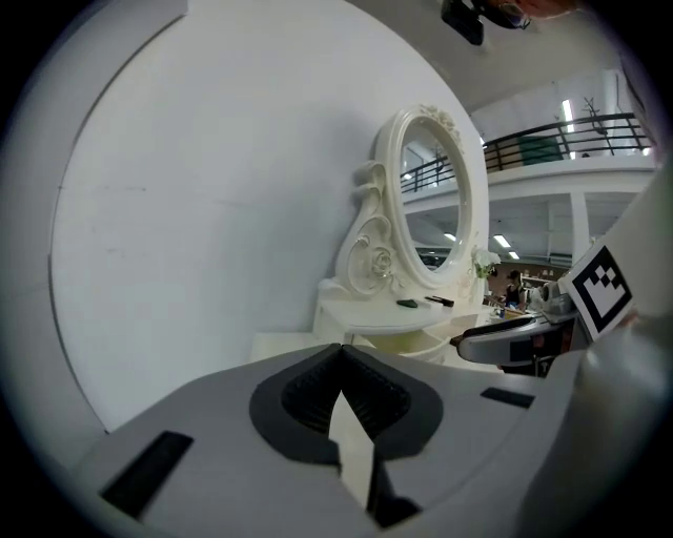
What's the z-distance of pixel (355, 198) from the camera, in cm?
37.3cm

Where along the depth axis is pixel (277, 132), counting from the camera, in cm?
27.8cm

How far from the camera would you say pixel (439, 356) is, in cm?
19.4cm

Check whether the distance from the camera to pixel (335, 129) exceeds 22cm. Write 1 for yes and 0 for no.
1

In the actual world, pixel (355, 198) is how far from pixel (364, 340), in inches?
12.6in

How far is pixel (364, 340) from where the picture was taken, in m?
0.215m

